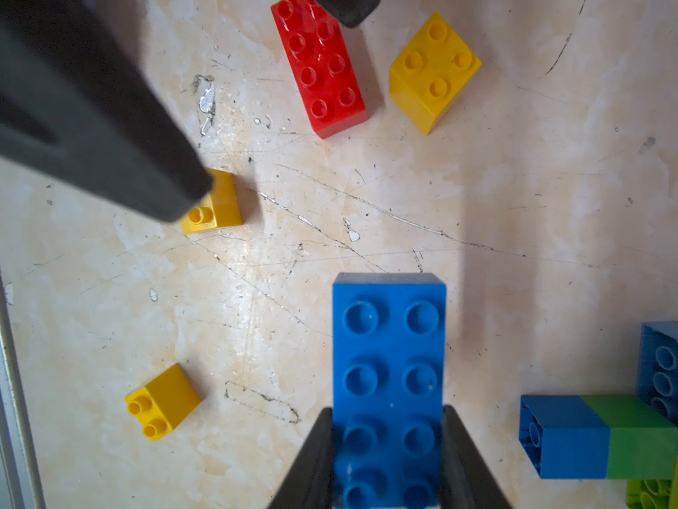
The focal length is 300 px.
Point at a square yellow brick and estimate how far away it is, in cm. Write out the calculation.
Location: (434, 67)
Opposite edges: (403, 51), (457, 94)
Apparent size = sqrt((457 - 403)^2 + (94 - 51)^2) = 69 px
Physical size ≈ 3.2 cm
Distance = focal length * physical size / apparent size = 300 * 3.2 / 69 = 13.9 cm
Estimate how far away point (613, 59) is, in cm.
17.3
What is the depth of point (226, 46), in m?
0.18
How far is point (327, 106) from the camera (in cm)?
16.0
